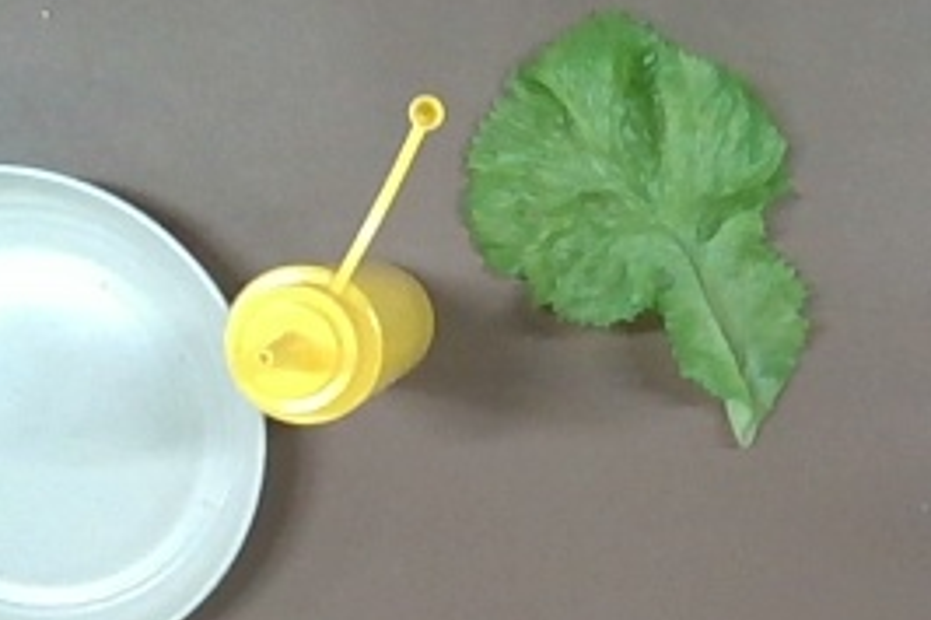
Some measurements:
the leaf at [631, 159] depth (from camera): 51.4 centimetres
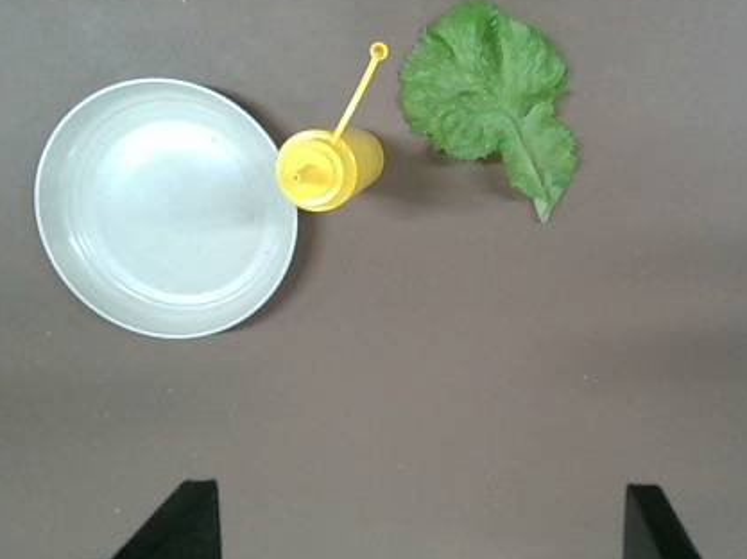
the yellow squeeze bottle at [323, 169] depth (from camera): 39.5 centimetres
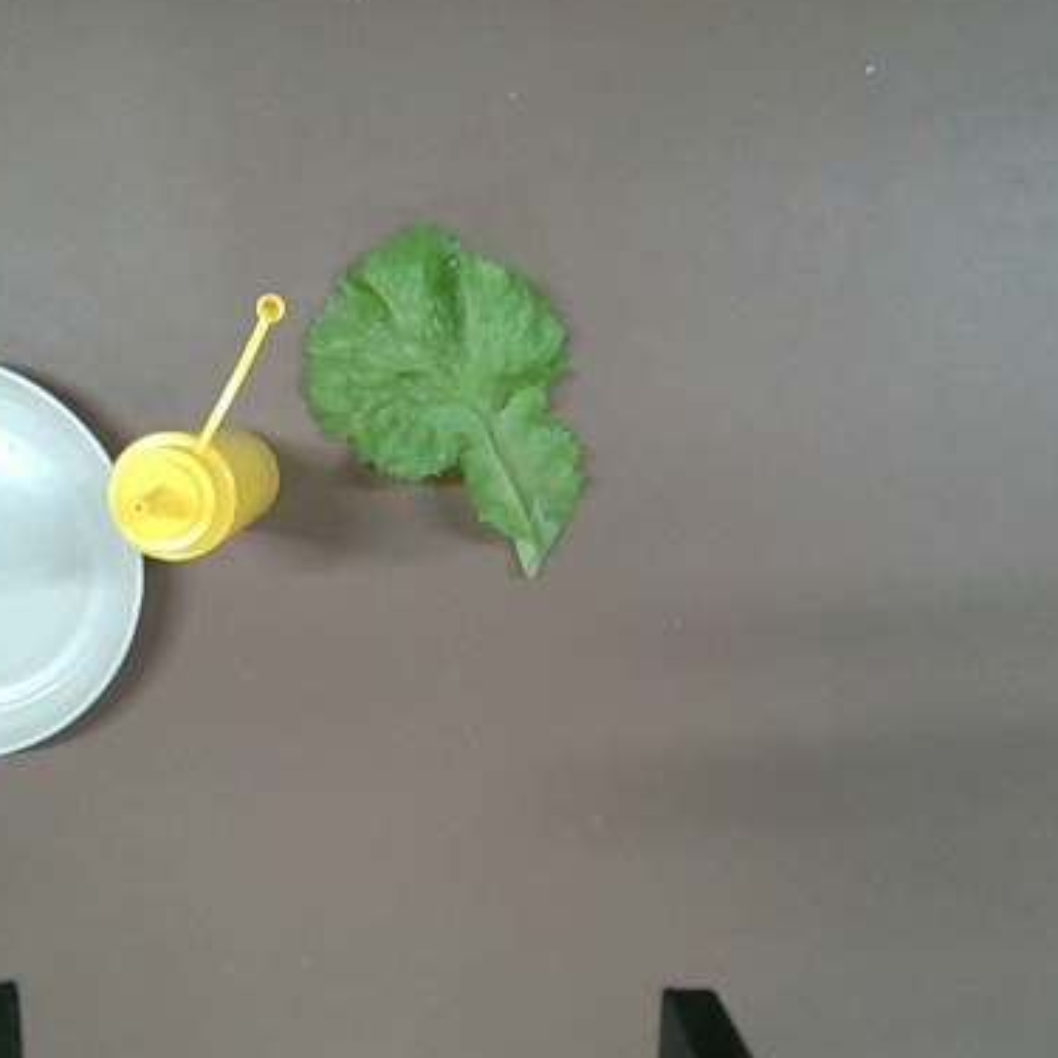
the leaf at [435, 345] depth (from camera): 51.2 centimetres
